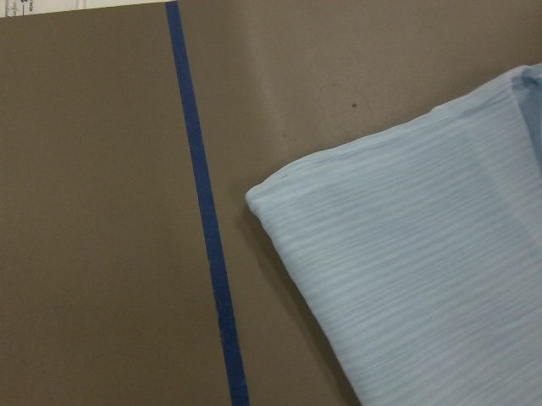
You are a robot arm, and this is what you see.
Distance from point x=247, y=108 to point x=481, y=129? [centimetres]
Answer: Approx. 17.5 centimetres.
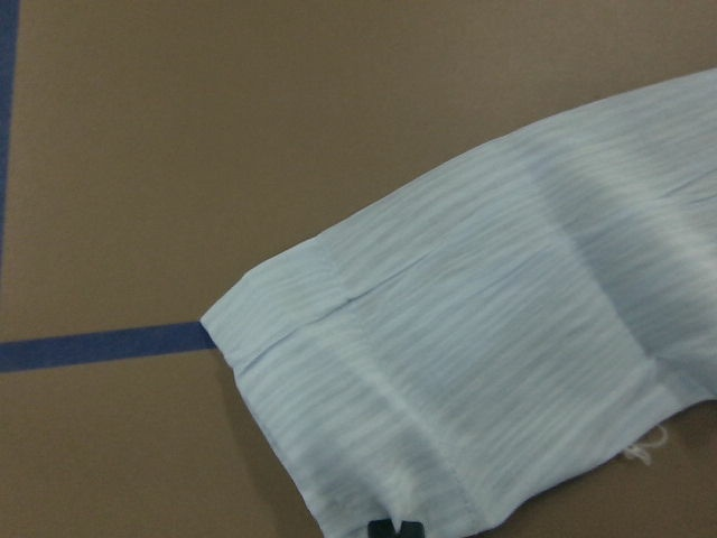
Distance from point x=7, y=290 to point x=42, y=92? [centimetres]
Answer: Approx. 8.8 centimetres.
